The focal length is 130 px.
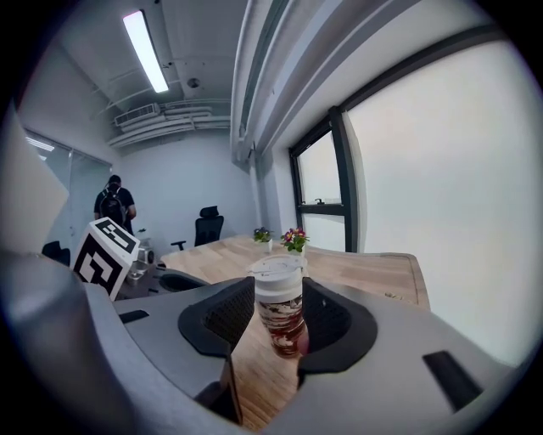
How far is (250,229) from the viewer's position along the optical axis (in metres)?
2.803

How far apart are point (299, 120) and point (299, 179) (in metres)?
0.806

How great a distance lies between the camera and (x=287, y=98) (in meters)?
0.984

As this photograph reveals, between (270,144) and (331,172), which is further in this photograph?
(270,144)

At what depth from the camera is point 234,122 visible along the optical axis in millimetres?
1256

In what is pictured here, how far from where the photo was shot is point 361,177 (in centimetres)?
88.4

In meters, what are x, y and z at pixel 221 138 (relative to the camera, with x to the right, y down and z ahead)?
(-1.249, -1.726, 2.468)

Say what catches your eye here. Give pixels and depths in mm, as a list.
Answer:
- cup [277, 299]: 135 mm

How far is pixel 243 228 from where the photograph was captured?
9.022 ft

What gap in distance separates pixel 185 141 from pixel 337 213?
10.545 ft

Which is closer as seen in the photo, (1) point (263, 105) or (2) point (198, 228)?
(1) point (263, 105)

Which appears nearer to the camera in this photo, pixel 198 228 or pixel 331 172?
pixel 331 172

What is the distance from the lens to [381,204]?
0.769 metres

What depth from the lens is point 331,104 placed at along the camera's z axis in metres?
0.816

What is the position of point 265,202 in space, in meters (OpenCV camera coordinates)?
(-0.211, -0.262, 2.413)

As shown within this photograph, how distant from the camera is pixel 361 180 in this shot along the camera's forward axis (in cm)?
89.6

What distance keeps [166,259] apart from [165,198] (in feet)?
7.136

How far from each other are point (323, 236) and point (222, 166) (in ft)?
7.899
